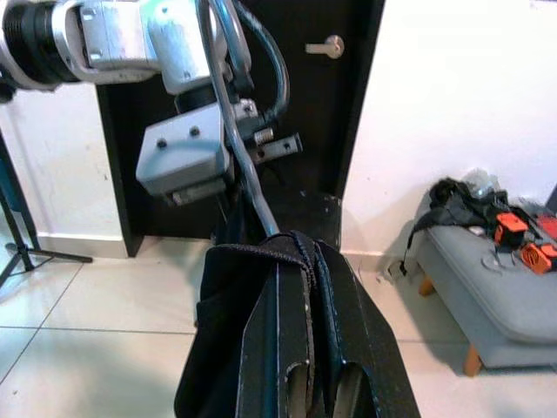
measured depth of the spot at x=36, y=266: 132.6cm
distance camera to the spot at x=372, y=21: 97.7cm
the spot at x=14, y=267/the spot at x=464, y=243 closer to camera: the spot at x=464, y=243
depth of the spot at x=294, y=273: 8.1cm
range the spot at x=14, y=267 to the spot at x=36, y=266: 7.0cm
the spot at x=337, y=354 depth: 6.5cm
measured depth of the spot at x=63, y=312: 116.2cm
